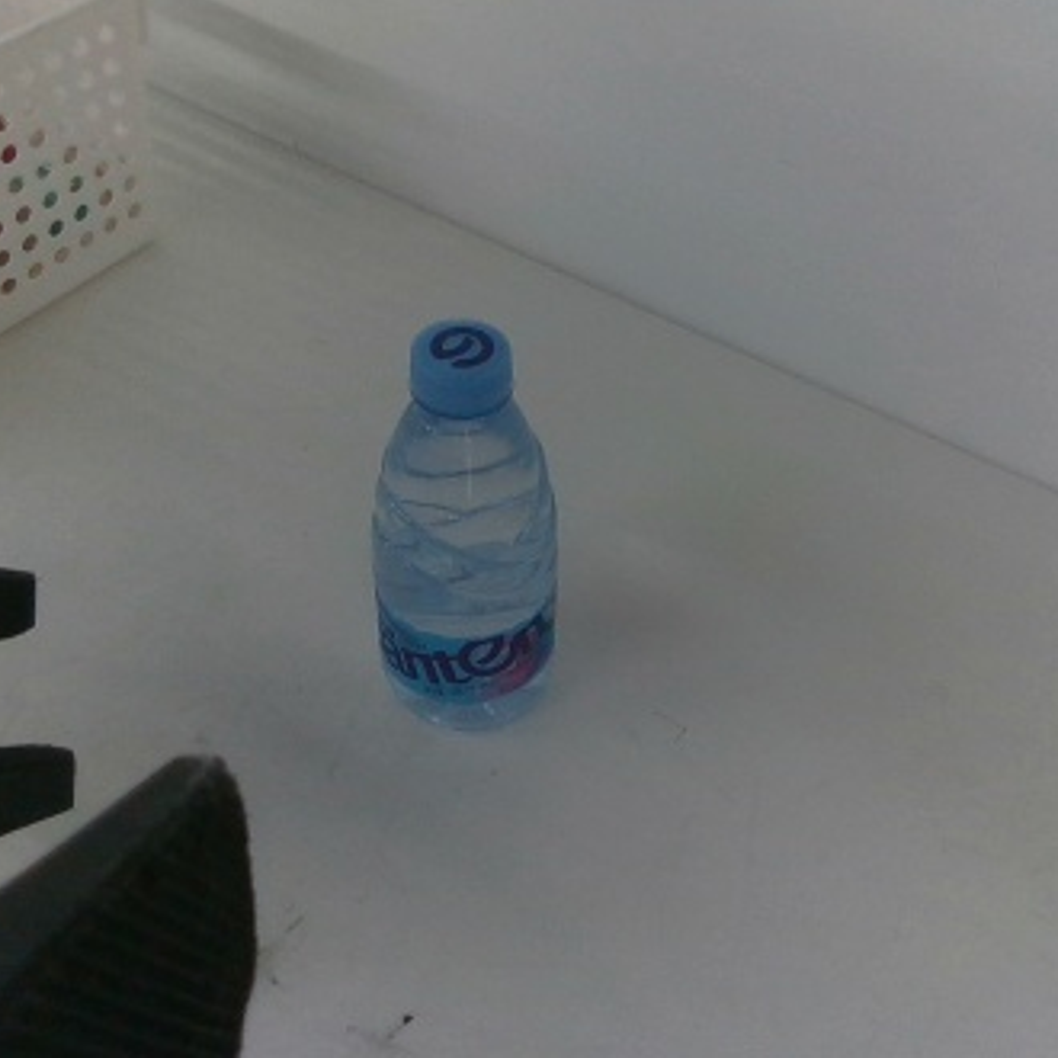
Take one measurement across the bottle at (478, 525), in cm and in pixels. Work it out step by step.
Real size ≈ 6.2 cm
Endpoints: (373, 525), (556, 525)
Size in pixels = 556 − 373 = 183 px
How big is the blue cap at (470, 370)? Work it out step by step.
Real size ≈ 3.0 cm
Endpoints: (411, 370), (511, 370)
Size in pixels = 511 − 411 = 100 px
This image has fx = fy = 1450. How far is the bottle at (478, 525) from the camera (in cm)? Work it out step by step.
Distance = focal length × real size / size in pixels = 1450 × 6.2 / 183 = 49.1 cm
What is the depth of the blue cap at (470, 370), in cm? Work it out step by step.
Distance = focal length × real size / size in pixels = 1450 × 3.0 / 100 = 43.5 cm
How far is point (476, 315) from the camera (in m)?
0.720
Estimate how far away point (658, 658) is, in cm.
57.4
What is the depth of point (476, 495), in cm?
46.4
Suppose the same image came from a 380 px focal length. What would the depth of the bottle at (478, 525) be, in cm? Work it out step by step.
Distance = focal length × real size / size in pixels = 380 × 6.2 / 183 = 12.9 cm
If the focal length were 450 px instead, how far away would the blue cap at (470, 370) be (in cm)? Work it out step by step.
Distance = focal length × real size / size in pixels = 450 × 3.0 / 100 = 13.5 cm
